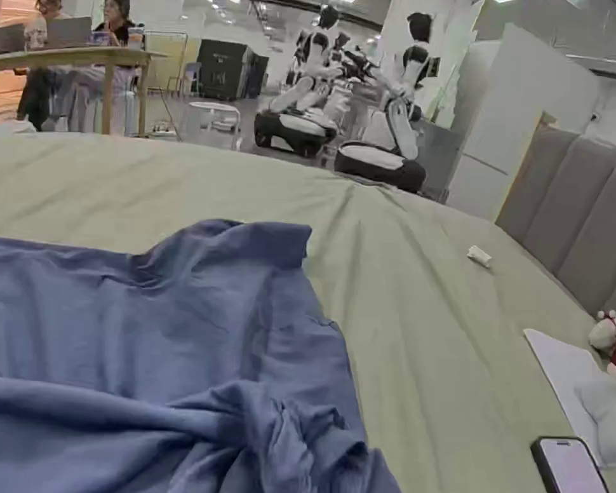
Q1. How far is the spot at pixel x=246, y=75 from where the picture was taken? Spell it out.
A1. Seven hundred sixty-five centimetres

Q2. Is distance camera to the spot at pixel x=361, y=168 smaller than 400 centimetres?
A2. Yes

Q3. Which one is farther, camera-wise: the spot at pixel x=258, y=224 or the spot at pixel x=427, y=455?
A3. The spot at pixel x=258, y=224

Q4. Range to the spot at pixel x=51, y=189? Spell it out.
A4. Forty-seven centimetres

